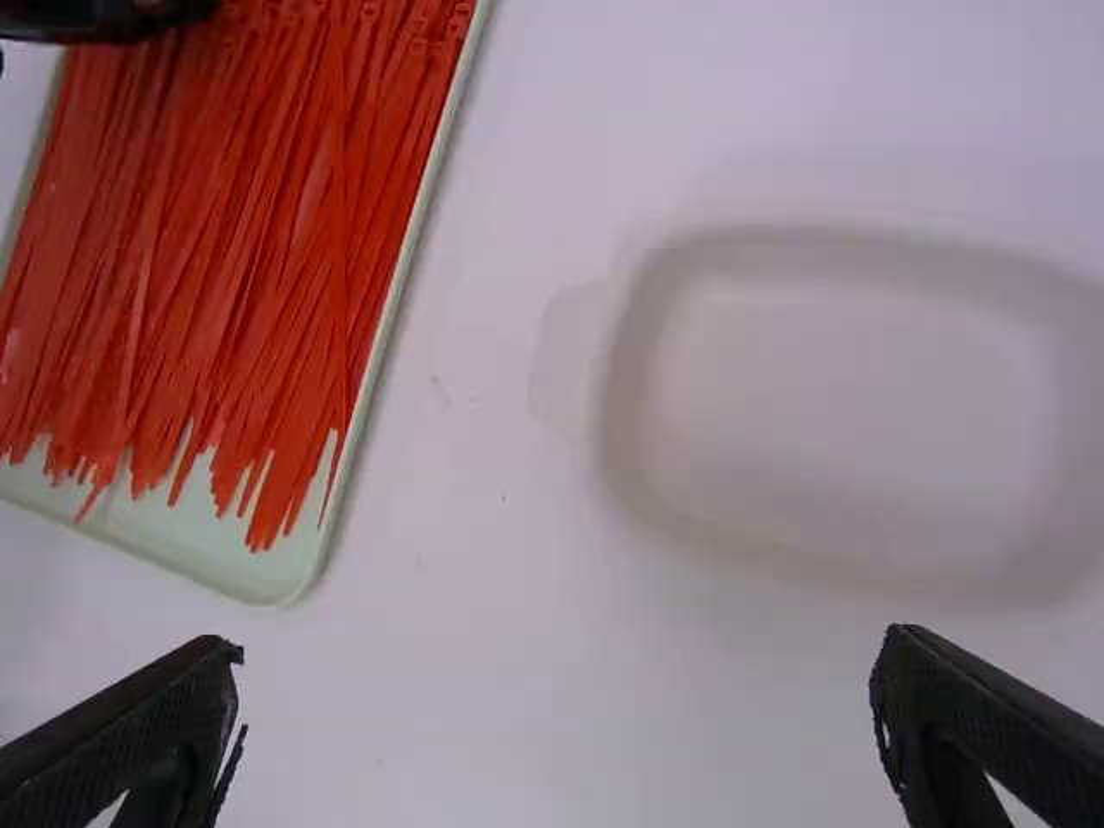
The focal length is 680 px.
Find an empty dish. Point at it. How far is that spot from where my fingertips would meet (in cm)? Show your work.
Where the fingertips would meet: at (559, 670), depth ≈ 9.5 cm
Empty dish: at (827, 416), depth ≈ 27.6 cm
Forward = object depth - fingertip depth = 27.6 - 9.5 = 18.1 cm
Right of the fingertips ≈ 11.1 cm
Down from the fingertips ≈ -3.7 cm
Straight-line distance = sqrt(forward^2 + right^2 + down^2) = sqrt(18.1^2 + 11.1^2 + (-3.7)^2) = 21.6 cm
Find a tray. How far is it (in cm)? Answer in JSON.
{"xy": [257, 559], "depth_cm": 34.0}
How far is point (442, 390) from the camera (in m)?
0.324
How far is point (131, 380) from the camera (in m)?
0.365
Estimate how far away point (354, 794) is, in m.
0.315
